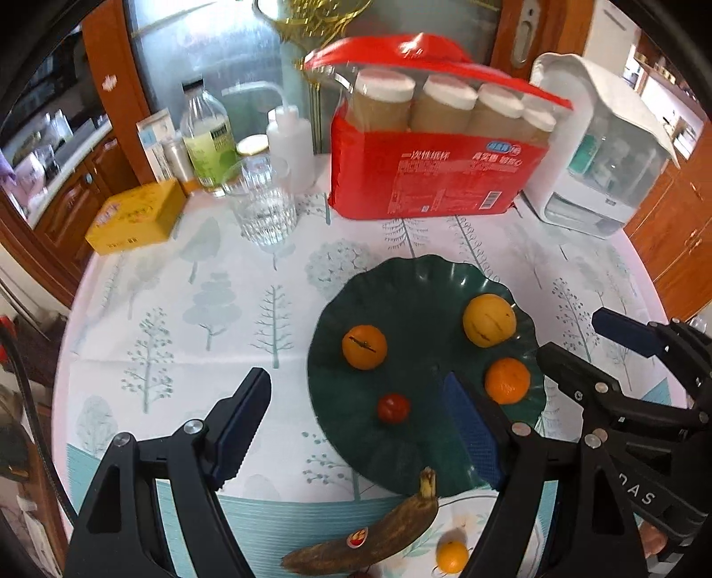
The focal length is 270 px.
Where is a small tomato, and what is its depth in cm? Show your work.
Location: (393, 407)
Opposite edges: (376, 408), (410, 408)
Span in pixels = 410 − 376 = 34 px
Actual span ≈ 2.8 cm
Depth = focal length × actual span / span in pixels = 270 × 2.8 / 34 = 22.2 cm
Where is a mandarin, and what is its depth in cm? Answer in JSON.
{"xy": [507, 380], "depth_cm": 21.6}
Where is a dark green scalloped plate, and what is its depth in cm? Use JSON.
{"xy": [414, 303], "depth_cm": 28.4}
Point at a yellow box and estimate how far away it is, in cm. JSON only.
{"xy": [135, 218], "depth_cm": 29.7}
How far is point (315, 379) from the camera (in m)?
0.23
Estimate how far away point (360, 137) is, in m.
0.22
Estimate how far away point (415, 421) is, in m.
0.23
